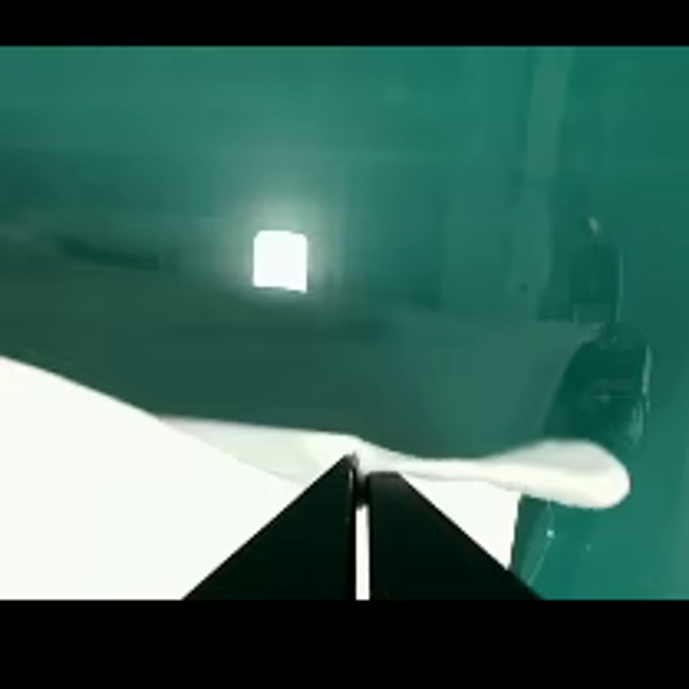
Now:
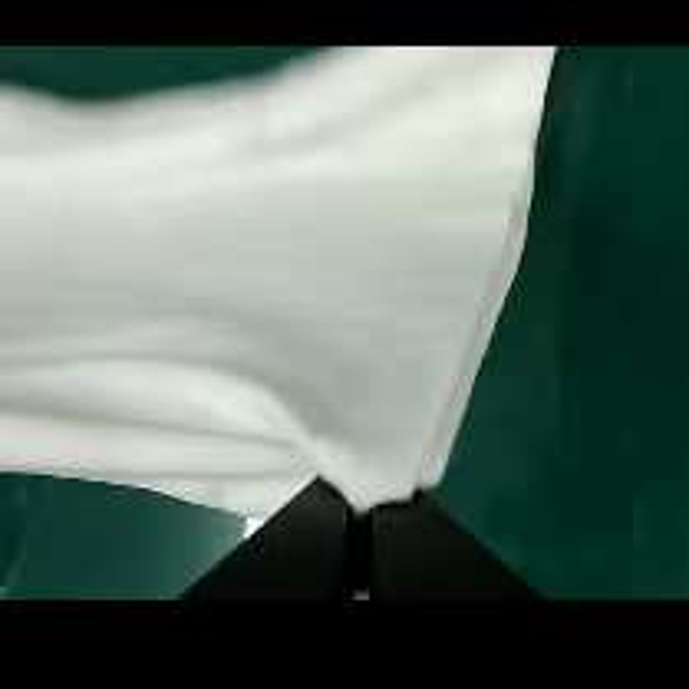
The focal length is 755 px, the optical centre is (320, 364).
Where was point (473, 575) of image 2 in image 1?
on the gripper
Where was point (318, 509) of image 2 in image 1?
on the gripper
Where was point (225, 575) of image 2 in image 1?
on the gripper
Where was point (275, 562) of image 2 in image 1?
on the gripper
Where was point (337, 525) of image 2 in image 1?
on the gripper
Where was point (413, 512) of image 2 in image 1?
on the gripper
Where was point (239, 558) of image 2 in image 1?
on the gripper
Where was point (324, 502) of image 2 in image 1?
on the gripper
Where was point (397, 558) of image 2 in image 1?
on the gripper
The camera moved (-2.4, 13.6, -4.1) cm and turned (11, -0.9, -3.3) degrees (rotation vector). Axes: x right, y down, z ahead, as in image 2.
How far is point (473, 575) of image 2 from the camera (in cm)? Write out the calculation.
In image 1: it moves with the camera, so can't triangulate
Depth by eye ≈ 10.9 cm
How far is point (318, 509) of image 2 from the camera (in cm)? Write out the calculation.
In image 1: it moves with the camera, so can't triangulate
Depth by eye ≈ 13.5 cm
